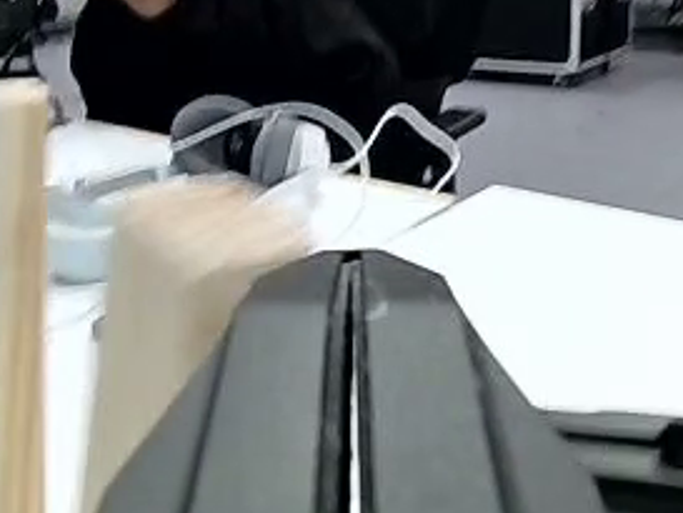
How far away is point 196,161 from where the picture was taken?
0.865 metres

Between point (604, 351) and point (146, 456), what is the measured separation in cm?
46.7

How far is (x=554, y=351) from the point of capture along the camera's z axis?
499 millimetres

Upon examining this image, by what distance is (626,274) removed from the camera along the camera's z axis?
58.5 centimetres

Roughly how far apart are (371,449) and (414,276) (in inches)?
1.11

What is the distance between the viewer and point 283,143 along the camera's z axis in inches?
30.40

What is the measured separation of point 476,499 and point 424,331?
19 millimetres

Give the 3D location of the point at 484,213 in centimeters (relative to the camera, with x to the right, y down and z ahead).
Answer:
(13.7, -4.1, 72.4)

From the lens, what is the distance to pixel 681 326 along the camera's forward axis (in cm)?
51.0

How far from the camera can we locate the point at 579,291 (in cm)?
56.9

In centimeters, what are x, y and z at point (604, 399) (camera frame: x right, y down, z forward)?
(15.4, 8.3, 44.9)

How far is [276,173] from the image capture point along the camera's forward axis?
2.514 ft

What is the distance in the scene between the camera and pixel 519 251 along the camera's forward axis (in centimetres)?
64.0

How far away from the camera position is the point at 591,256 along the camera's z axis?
61.9 centimetres

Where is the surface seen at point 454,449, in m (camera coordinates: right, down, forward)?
(0.009, 0.016, 0.064)
